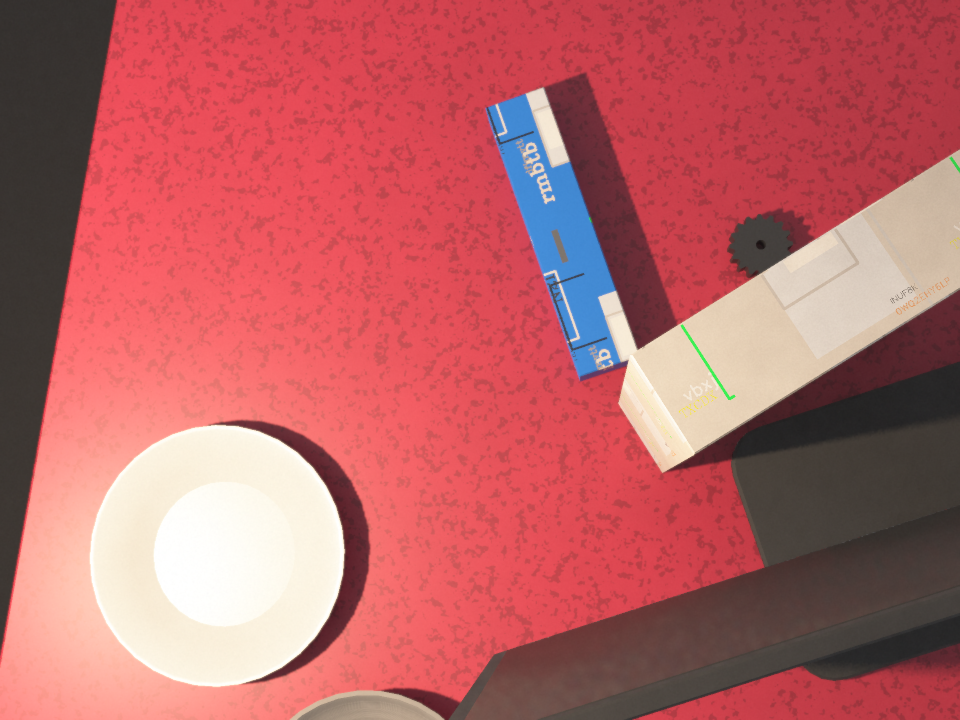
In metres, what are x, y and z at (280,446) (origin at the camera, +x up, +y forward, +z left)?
(-0.057, 0.906, 0.132)

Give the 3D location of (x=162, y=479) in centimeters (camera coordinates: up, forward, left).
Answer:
(-8.1, 92.1, 21.4)

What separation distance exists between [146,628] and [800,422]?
45.3 centimetres

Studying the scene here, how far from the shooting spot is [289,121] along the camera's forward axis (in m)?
0.955

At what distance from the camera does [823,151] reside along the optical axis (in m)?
0.922

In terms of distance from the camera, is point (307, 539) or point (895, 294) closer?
point (895, 294)

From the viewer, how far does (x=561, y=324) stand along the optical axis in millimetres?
888

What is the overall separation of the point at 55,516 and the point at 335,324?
9.17 inches

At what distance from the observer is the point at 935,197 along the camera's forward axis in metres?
0.629

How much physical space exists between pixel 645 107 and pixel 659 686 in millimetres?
558

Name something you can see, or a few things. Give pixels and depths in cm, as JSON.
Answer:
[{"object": "gear", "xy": [760, 236], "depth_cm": 90.3}]

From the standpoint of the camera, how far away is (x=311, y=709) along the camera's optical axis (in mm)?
877

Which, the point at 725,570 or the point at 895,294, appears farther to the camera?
the point at 725,570

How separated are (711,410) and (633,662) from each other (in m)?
0.137

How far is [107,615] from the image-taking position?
0.903 meters

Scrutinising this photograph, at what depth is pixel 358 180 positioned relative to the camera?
946 mm

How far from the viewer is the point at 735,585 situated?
739mm

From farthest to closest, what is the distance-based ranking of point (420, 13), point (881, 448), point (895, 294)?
point (420, 13) → point (881, 448) → point (895, 294)
